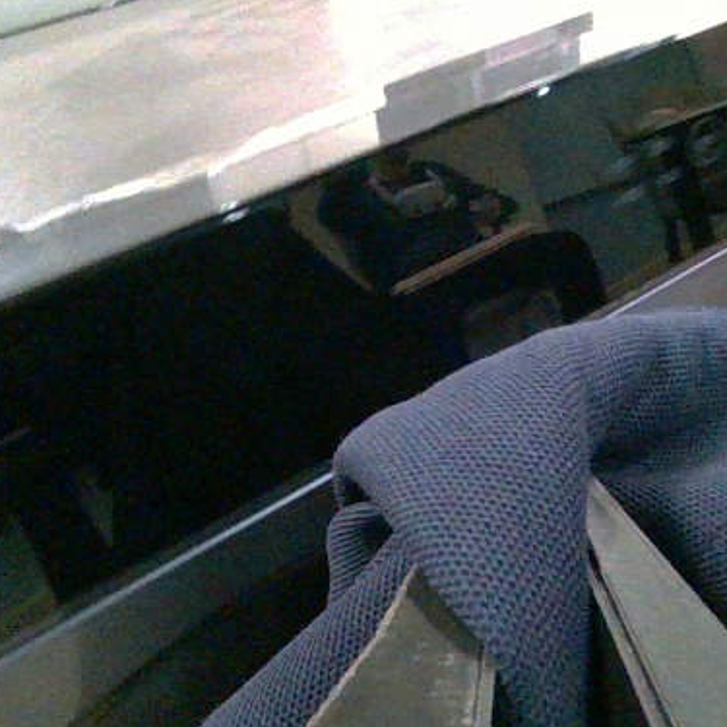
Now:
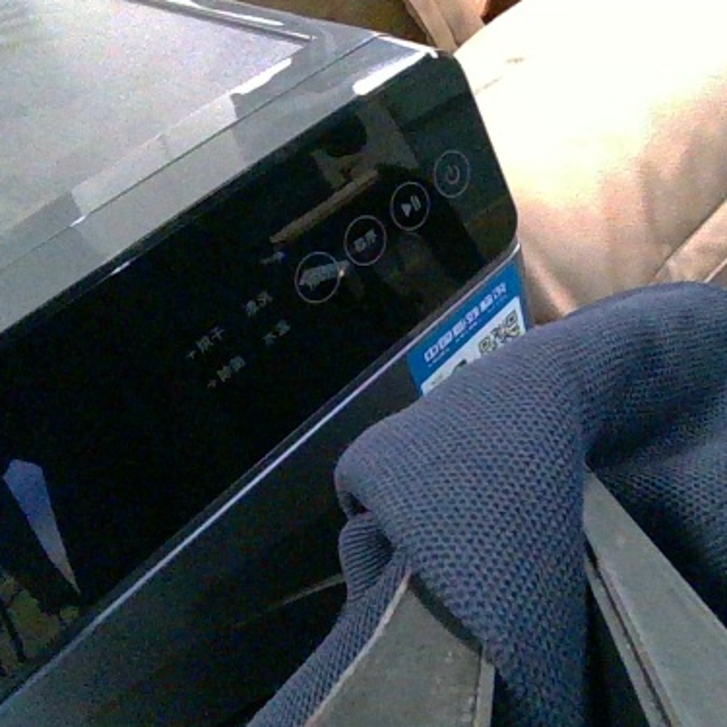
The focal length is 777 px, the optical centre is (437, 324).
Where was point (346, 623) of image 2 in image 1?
on the gripper
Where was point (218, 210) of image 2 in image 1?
[652, 53]
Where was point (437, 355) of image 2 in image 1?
out of view
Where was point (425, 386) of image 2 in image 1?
out of view
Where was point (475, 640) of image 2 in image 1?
on the gripper
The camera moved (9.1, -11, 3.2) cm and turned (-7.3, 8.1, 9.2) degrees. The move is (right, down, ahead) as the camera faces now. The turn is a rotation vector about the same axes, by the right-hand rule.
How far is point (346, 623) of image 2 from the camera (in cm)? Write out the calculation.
Match in image 1: it moves with the camera, so can't triangulate
Depth ≈ 7.8 cm
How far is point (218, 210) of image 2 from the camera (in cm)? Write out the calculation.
Match in image 1: (652, 53)
Lens distortion: small
With the camera's turn undone = (652, 53) rotated by (7.3, -8.1, -9.2) degrees = (491, -79)
Disparity in y = -79 - 210 = -289 px
Pixels from centre = -79 - 324 = -403 px
Depth = (focal length * move down - pixels from centre * move ahead) / disparity = (777 * (-11) - (-403) * 3.2) / (-289) = (-8547 - (-1289.6)) / (-289) = -7257.4 / (-289) = 25.1 cm
